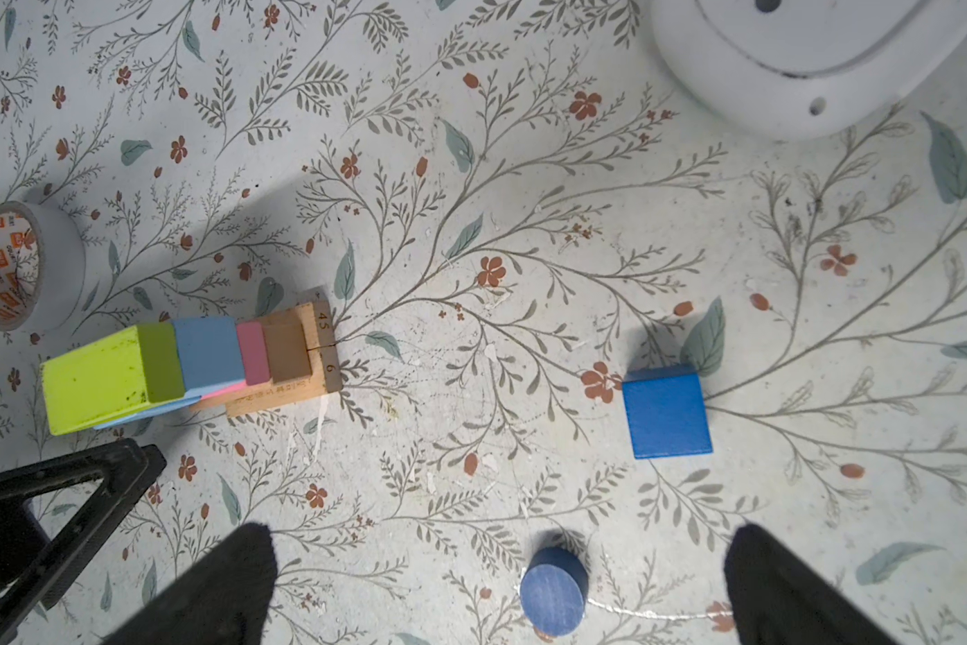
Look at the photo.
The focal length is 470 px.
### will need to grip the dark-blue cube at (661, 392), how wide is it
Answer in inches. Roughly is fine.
1 inch

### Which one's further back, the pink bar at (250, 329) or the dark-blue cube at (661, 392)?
the pink bar

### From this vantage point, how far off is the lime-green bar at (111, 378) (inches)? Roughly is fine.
7 inches

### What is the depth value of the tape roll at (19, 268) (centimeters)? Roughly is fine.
38 centimeters

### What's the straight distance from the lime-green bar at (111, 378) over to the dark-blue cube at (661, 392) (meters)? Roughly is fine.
0.22 meters

